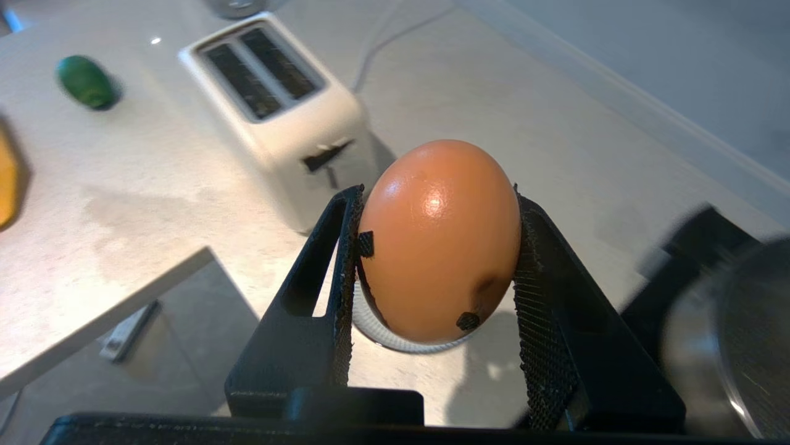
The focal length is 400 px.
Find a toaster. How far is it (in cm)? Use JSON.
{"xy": [292, 112], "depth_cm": 39.3}
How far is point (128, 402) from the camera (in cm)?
118.5
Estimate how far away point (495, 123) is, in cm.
60.2
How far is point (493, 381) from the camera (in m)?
0.425
